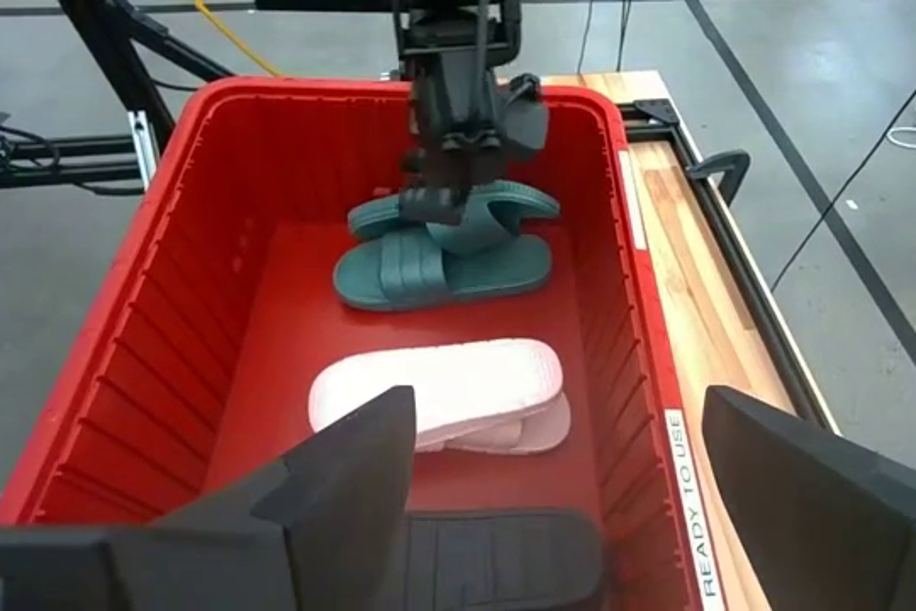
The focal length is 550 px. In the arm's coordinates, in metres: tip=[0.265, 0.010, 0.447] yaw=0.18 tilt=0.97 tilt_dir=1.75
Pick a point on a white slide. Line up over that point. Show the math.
White slide: at (492, 406)
Where the gripper would land: below the image
Offset right in the image ≈ -0.031 m
Offset up in the image ≈ 0.161 m
Image right, in the arm's axes = (cos(yaw), sin(yaw)) = (cos(0.18), sin(0.18)) = (0.984, 0.179)
Image up, in the arm's axes = (-sin(yaw), cos(yaw)) = (-0.179, 0.984)
Move = offset right * image right + offset up * image up = -0.031 * (0.984, 0.179) + 0.161 * (-0.179, 0.984) = (-0.059, 0.153) m
Target = tip + move = (0.265, 0.010) + (-0.059, 0.153) = (0.206, 0.163) m
Length of the move = sqrt((-0.059)^2 + 0.153^2) = 0.164 m
Lined up already (within 0.02 m)? 0.164 >= 0.02, so no
